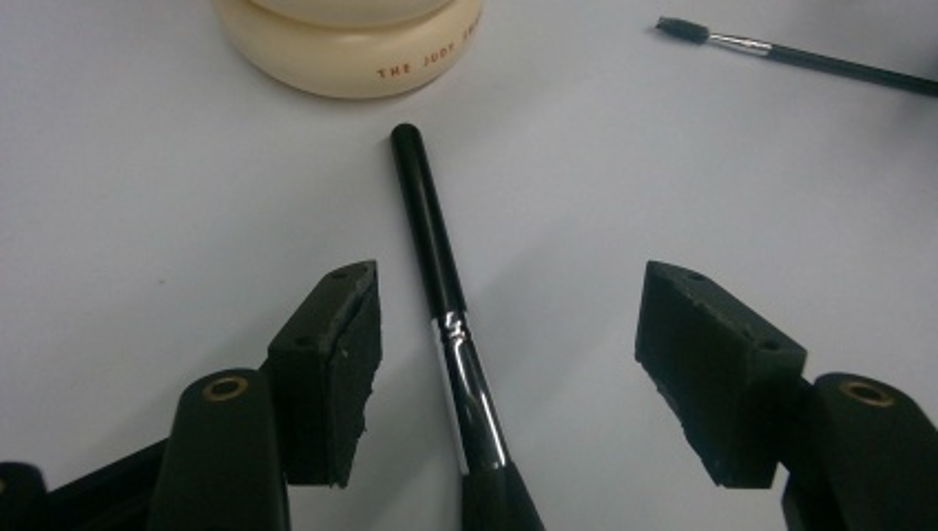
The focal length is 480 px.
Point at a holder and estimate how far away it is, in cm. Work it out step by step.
Pixel: (348, 51)
Edges: (237, 49), (463, 49)
Apparent size = 463 - 237 = 226 px
Physical size ~ 8.2 cm
Distance = focal length * physical size / apparent size = 480 * 8.2 / 226 = 17.4 cm
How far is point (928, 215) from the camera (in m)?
0.206
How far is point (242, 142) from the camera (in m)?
0.173
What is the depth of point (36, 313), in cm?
14.2
